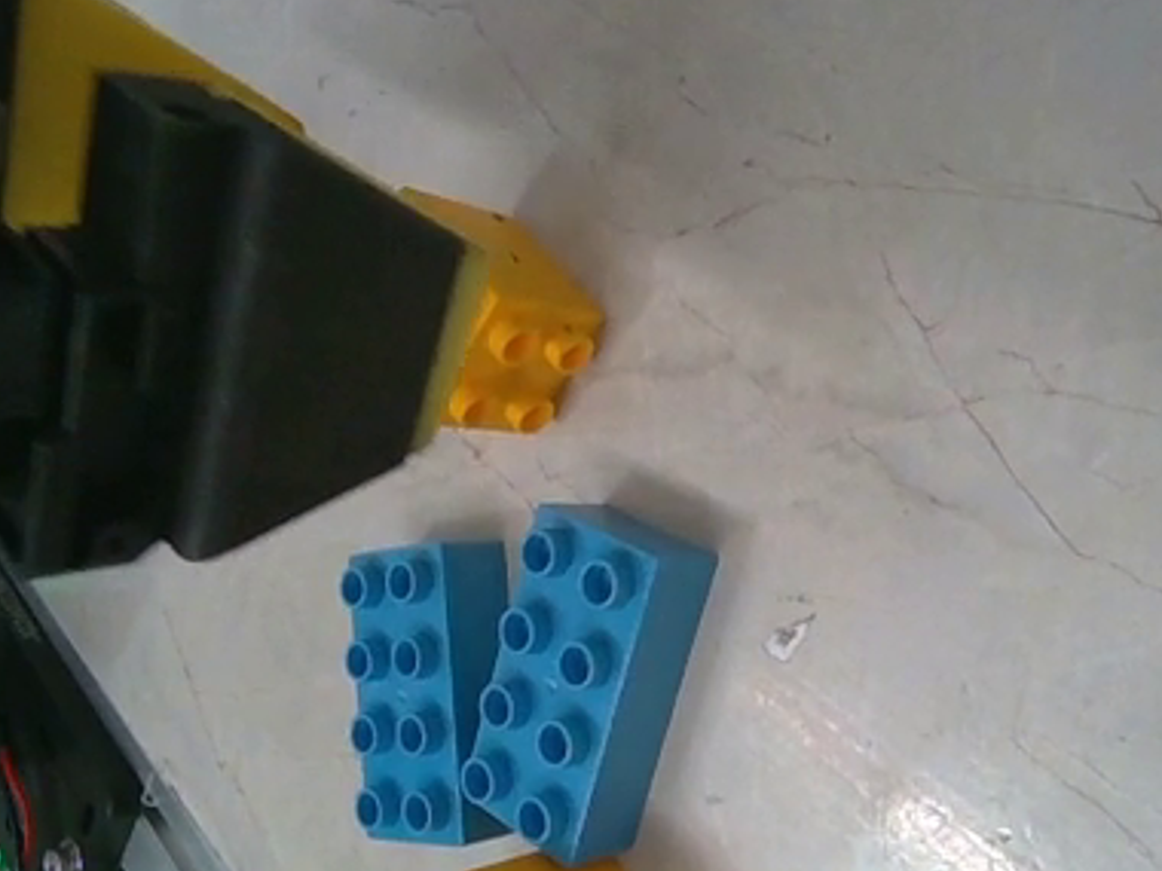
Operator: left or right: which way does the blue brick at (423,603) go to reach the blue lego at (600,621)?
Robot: right
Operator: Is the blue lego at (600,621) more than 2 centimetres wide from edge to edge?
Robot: yes
